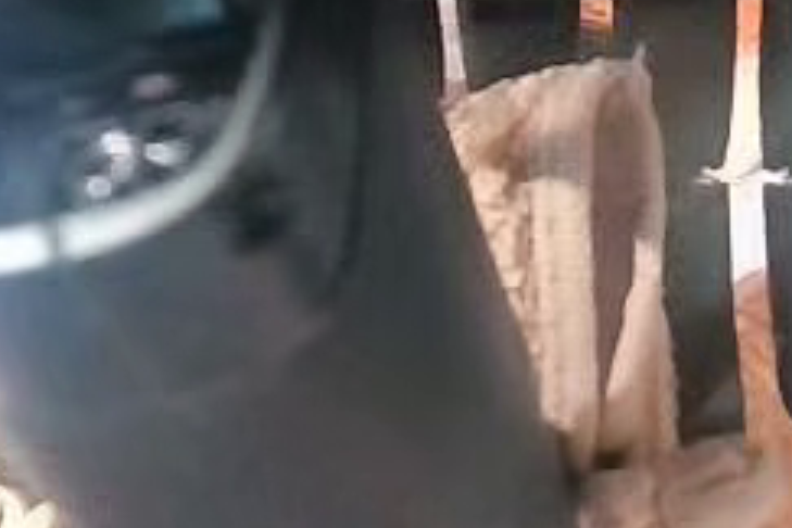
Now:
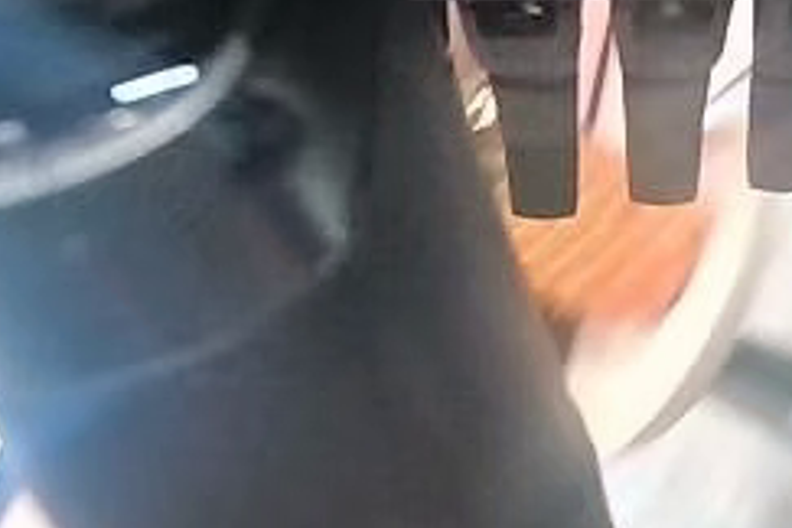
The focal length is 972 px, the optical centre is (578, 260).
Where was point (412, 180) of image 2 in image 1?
on the gripper
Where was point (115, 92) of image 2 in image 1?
moved
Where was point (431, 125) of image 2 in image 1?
on the gripper
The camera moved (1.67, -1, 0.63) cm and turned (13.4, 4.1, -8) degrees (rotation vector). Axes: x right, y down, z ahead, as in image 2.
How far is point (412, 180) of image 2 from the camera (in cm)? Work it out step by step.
Match in image 1: it moves with the camera, so can't triangulate
Depth ~ 5.9 cm
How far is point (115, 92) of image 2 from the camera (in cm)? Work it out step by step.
Match in image 1: it moved, so can't triangulate
Depth ~ 5.1 cm
